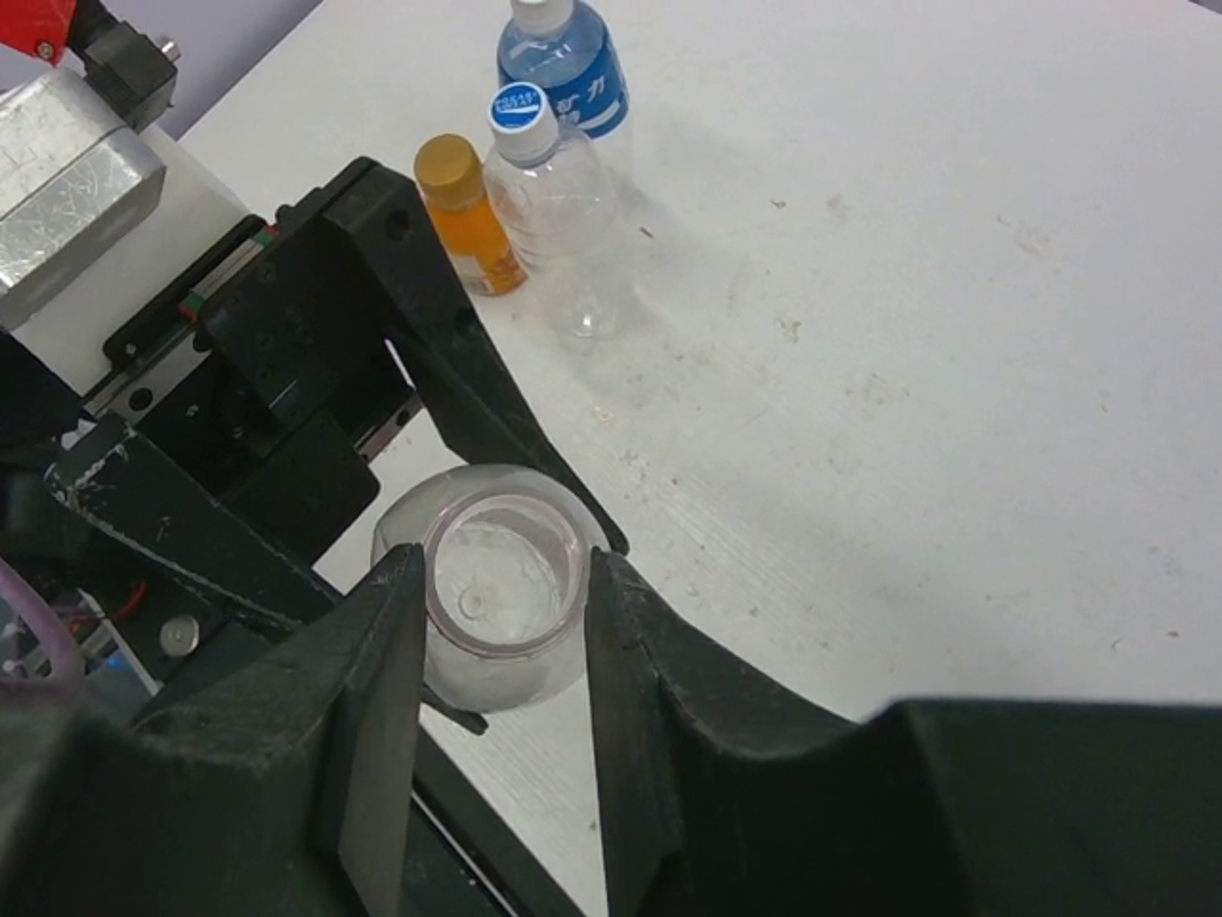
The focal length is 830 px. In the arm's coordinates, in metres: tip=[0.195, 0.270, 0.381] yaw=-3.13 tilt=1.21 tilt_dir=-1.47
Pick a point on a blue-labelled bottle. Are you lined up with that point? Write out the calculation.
Blue-labelled bottle: pixel (558, 52)
Where the gripper would land if lowered straight down: (505, 559)
Error right in the picture: about -0.024 m (measured in the arm's xy plane; from this camera angle, the point appears right of the landing spot)
Error up in the picture: about 0.315 m
Picture right, in the arm's axes = (cos(yaw), sin(yaw)) = (cos(-3.13), sin(-3.13)) = (-1.000, -0.012)
Picture up, in the arm's axes = (-sin(yaw), cos(yaw)) = (0.012, -1.000)
Move = error right * picture right + error up * picture up = -0.024 * (-1.000, -0.012) + 0.315 * (0.012, -1.000) = (0.028, -0.315) m
New position = tip + move = (0.195, 0.270) + (0.028, -0.315) = (0.223, -0.045) m
Length of the move = sqrt(0.028^2 + (-0.315)^2) = 0.316 m
Lined up (within 0.02 m)? 0.316 >= 0.02, so no
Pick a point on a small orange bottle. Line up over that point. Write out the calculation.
Small orange bottle: pixel (445, 161)
Where the gripper would land if lowered straight down: (505, 559)
Error right in the picture: about -0.106 m
Error up in the picture: about 0.301 m
Picture right, in the arm's axes = (cos(yaw), sin(yaw)) = (cos(-3.13), sin(-3.13)) = (-1.000, -0.012)
Picture up, in the arm's axes = (-sin(yaw), cos(yaw)) = (0.012, -1.000)
Move = error right * picture right + error up * picture up = -0.106 * (-1.000, -0.012) + 0.301 * (0.012, -1.000) = (0.110, -0.300) m
New position = tip + move = (0.195, 0.270) + (0.110, -0.300) = (0.305, -0.030) m
Length of the move = sqrt(0.110^2 + (-0.300)^2) = 0.320 m
Lined up before the move (within 0.02 m)? 0.320 >= 0.02, so no
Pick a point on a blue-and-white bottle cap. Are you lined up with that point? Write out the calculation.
Blue-and-white bottle cap: pixel (524, 123)
Where the gripper would land if lowered straight down: (505, 559)
Error right in the picture: about -0.034 m (measured in the arm's xy plane; from this camera angle, the point appears right of the landing spot)
Error up in the picture: about 0.240 m
Picture right, in the arm's axes = (cos(yaw), sin(yaw)) = (cos(-3.13), sin(-3.13)) = (-1.000, -0.012)
Picture up, in the arm's axes = (-sin(yaw), cos(yaw)) = (0.012, -1.000)
Move = error right * picture right + error up * picture up = -0.034 * (-1.000, -0.012) + 0.240 * (0.012, -1.000) = (0.037, -0.240) m
New position = tip + move = (0.195, 0.270) + (0.037, -0.240) = (0.232, 0.030) m
Length of the move = sqrt(0.037^2 + (-0.240)^2) = 0.243 m
Lined up (within 0.02 m)? 0.243 >= 0.02, so no
